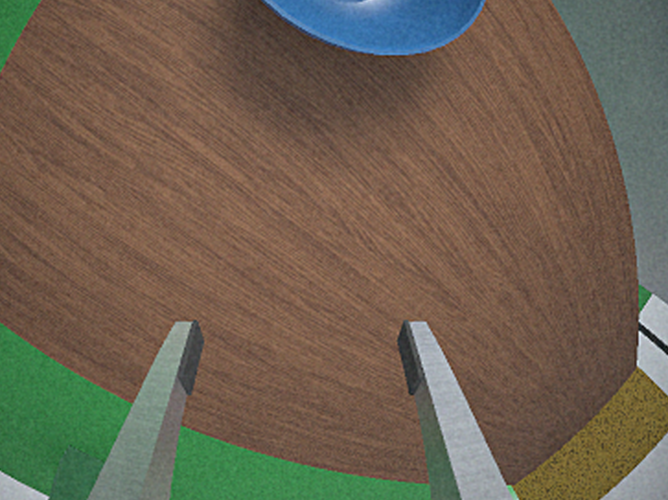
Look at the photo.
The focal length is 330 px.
What is the distance between the camera and the spot at (26, 89)?
Answer: 16.9 cm
Give me the difference in range between the spot at (617, 407) and the spot at (547, 83), the first being farther.
Answer: 61.7 cm
At what distance from the camera does the spot at (151, 249) appear?
Answer: 26.5 cm
closest to cam between the spot at (83, 157) and the spot at (334, 326)?
Answer: the spot at (83, 157)
